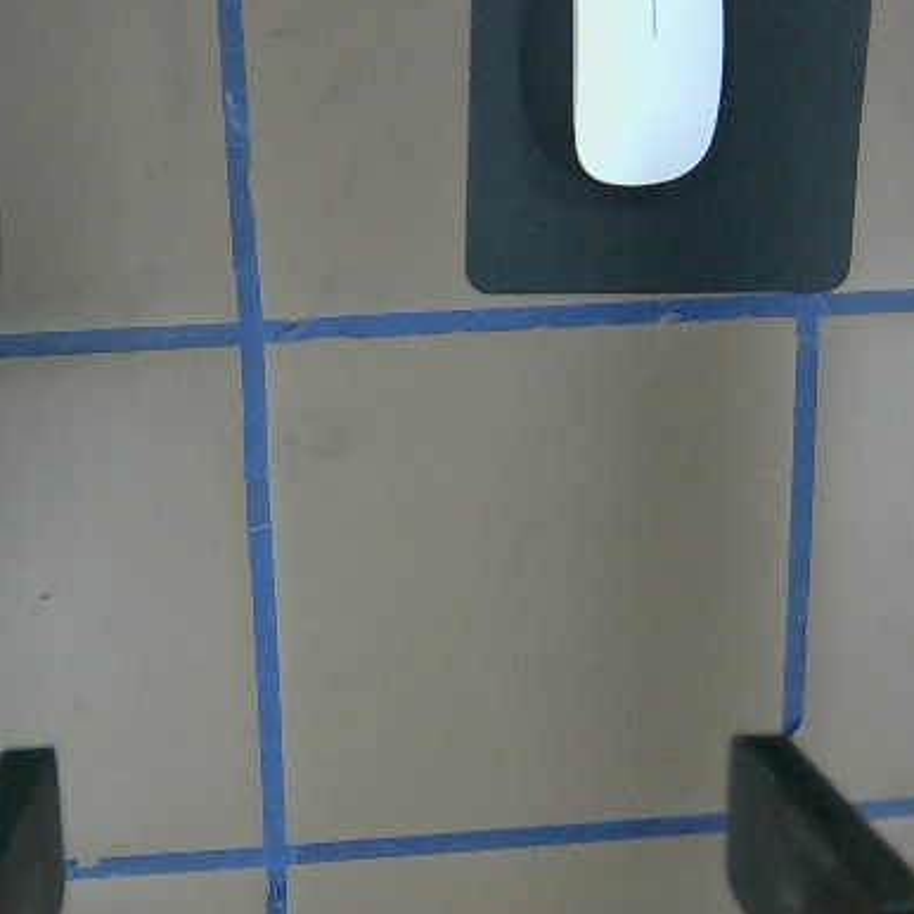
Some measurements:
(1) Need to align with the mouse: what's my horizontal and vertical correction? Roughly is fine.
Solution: 12 cm to the right, 16 cm up.
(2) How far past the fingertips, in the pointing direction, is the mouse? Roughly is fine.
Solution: 28 cm.
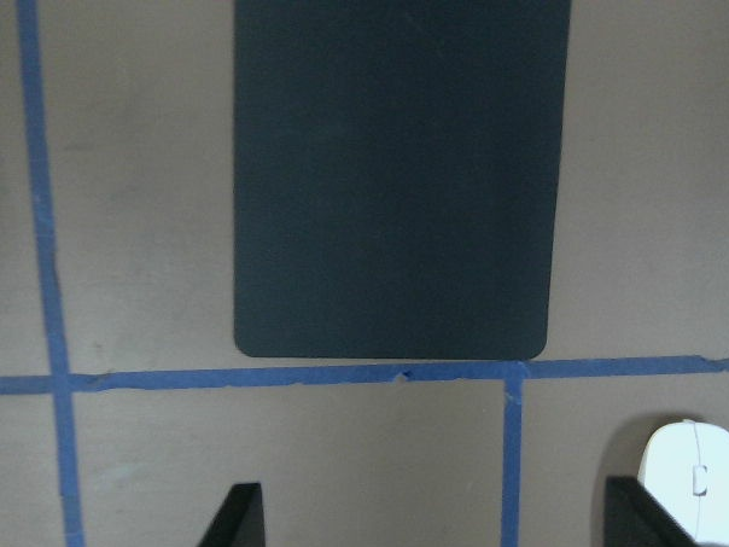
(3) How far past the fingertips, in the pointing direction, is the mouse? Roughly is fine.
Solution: 13 cm.
